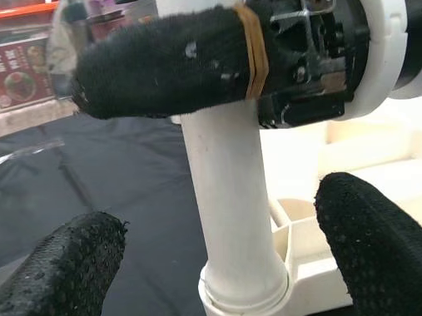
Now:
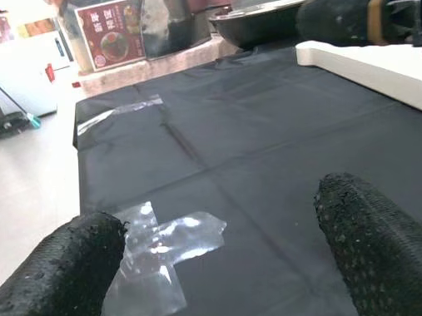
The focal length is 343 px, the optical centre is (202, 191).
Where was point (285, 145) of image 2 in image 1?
[175, 183]
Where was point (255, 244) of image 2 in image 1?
[135, 286]
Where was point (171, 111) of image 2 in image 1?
[71, 153]
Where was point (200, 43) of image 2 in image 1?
hidden
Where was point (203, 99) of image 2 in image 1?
[105, 140]
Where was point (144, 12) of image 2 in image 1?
[50, 52]
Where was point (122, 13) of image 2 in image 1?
[26, 54]
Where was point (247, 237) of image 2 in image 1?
[128, 280]
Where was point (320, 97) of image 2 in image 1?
hidden
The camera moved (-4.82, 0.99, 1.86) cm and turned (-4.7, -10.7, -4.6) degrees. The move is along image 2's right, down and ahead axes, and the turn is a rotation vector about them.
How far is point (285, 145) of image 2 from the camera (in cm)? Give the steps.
In image 1: (175, 183)
Lens distortion: small
Without the rotation = (175, 183) rotated by (4.7, 10.7, 4.6) degrees = (241, 155)
Shift in x = 241 - 285 = -44 px
Pixels from centre = 241 - 202 = 39 px
Depth = (focal length × move right - pixels from centre × move ahead) / shift = (343 × (-4.82) - 39 × 1.86) / (-44) = (-1653.26 - 72.54) / (-44) = -1725.8 / (-44) = 39.2 cm
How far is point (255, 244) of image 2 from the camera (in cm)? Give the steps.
In image 1: (135, 286)
Lens distortion: small
Without the rotation = (135, 286) rotated by (4.7, 10.7, 4.6) degrees = (195, 252)
Shift in x = 195 - 255 = -60 px
Pixels from centre = 195 - 202 = -7 px
Depth = (focal length × move right - pixels from centre × move ahead) / shift = (343 × (-4.82) - (-7) × 1.86) / (-60) = (-1653.26 - (-13.02)) / (-60) = -1640.24 / (-60) = 27.3 cm
